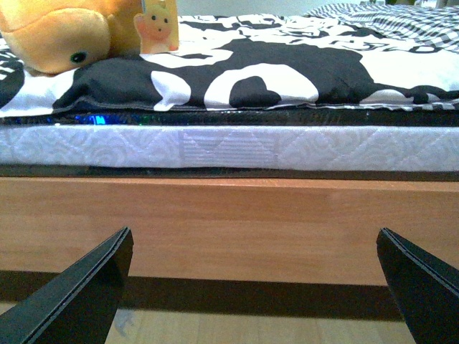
**Question:** How much does the wrist need to advance for the fingertips to be even with the mattress at <300, 149>? No need to be exact.
**Answer:** 8 inches

